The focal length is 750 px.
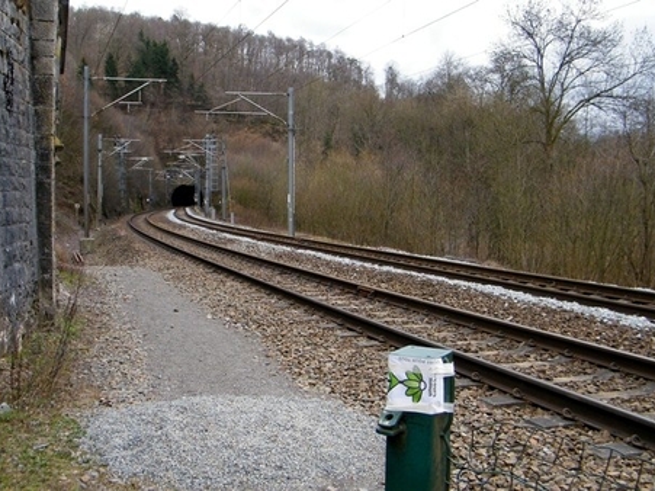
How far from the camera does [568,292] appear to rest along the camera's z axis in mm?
13422

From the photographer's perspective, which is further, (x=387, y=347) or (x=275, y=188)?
(x=275, y=188)

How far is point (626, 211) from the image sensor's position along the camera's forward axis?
19053mm

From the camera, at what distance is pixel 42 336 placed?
9.16 meters

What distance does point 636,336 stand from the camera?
32.0 feet

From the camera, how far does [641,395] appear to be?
6.84 m

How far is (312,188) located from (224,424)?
33.6 meters

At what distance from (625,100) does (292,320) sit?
2144 centimetres

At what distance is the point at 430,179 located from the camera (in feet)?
94.7

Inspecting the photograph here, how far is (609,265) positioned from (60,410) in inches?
631

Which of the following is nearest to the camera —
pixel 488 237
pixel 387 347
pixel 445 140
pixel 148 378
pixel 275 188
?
pixel 148 378

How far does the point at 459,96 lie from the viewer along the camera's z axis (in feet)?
120

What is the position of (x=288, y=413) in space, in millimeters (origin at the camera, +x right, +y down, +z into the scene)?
(-324, 1383, 6148)

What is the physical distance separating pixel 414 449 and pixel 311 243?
79.8 feet

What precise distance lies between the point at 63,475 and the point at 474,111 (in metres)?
30.9

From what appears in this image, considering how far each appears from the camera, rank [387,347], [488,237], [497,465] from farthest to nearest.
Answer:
[488,237] → [387,347] → [497,465]

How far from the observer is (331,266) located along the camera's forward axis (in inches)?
753

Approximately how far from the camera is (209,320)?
11.2 meters

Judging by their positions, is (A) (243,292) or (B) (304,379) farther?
(A) (243,292)

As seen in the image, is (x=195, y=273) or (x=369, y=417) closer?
(x=369, y=417)

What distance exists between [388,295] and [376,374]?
5.14m

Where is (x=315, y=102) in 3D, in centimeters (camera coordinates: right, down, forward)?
(-81, -984, 5141)

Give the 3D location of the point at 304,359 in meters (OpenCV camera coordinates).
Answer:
(-0.27, 1.29, 8.47)
